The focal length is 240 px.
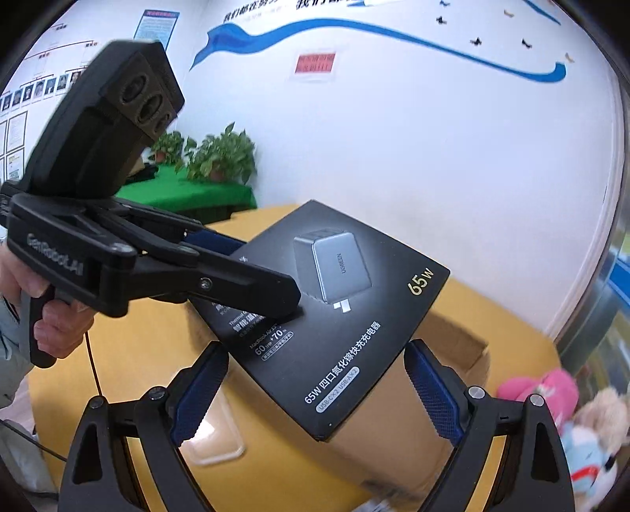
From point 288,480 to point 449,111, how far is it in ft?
3.522

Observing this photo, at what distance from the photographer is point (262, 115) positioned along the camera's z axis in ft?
3.738

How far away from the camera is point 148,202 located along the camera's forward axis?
90.4 centimetres

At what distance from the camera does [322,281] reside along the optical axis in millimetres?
116

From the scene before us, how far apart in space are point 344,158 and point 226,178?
680mm

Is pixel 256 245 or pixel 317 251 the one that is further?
pixel 256 245

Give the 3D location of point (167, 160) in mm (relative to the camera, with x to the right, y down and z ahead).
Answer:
(-1319, -1014, 1712)

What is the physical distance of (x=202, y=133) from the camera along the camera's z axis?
1530mm

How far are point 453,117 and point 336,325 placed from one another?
36.44 inches

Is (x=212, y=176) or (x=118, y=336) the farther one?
(x=212, y=176)

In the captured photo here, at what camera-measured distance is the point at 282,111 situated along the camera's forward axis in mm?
1057

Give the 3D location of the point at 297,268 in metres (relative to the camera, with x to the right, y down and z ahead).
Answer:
(-0.009, -0.003, 0.128)

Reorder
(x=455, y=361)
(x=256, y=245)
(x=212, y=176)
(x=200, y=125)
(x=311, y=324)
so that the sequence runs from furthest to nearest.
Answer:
1. (x=200, y=125)
2. (x=212, y=176)
3. (x=455, y=361)
4. (x=256, y=245)
5. (x=311, y=324)

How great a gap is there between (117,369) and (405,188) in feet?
3.298

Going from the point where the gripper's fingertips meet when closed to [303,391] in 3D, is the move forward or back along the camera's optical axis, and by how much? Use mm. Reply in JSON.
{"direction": "back", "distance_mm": 38}

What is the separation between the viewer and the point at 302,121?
3.324 feet

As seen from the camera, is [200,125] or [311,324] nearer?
[311,324]

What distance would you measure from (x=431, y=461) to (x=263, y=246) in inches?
14.79

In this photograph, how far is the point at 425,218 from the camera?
33.10 inches

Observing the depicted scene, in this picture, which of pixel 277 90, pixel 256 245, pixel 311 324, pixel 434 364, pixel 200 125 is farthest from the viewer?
pixel 200 125

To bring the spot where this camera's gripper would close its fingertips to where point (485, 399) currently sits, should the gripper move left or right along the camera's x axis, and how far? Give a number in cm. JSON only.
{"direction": "right", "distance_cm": 5.8}

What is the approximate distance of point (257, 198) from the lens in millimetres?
1354

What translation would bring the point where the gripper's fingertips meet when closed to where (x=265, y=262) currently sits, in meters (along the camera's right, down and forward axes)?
(-0.029, -0.042, 0.007)

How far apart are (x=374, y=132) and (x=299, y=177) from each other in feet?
1.442

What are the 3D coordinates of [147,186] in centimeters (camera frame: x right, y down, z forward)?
(-97.9, -50.5, 110.9)

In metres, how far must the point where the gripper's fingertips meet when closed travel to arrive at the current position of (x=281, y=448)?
0.236

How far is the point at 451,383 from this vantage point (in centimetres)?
7.2
